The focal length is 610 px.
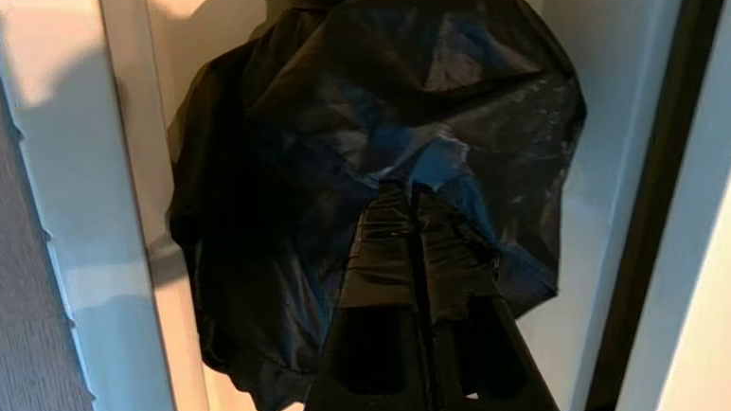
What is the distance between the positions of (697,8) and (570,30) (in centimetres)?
5.6

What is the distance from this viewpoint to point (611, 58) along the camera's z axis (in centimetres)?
22.4

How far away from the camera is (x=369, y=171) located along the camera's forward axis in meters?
0.165

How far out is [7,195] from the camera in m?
0.501

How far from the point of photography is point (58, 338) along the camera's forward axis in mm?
571

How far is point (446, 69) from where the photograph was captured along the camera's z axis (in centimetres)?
17.1

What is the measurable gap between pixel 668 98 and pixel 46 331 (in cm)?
56.0

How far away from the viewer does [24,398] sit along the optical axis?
0.577m

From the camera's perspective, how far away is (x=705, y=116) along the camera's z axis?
7.38 inches

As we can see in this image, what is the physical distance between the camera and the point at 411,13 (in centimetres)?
17.5

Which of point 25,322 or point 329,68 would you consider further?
point 25,322

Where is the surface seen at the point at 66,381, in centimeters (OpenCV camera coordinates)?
(-30.0, 17.6, 59.2)

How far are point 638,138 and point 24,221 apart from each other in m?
0.492

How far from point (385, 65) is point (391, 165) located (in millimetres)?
28

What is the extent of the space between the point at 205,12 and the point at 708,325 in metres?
0.216

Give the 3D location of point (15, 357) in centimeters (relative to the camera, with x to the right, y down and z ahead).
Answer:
(-33.2, 14.4, 55.8)

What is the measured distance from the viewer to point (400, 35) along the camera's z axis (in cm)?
17.3

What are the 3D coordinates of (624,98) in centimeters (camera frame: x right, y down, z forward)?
(9.1, -3.8, 21.9)

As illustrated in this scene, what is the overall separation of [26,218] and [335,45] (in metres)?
0.448
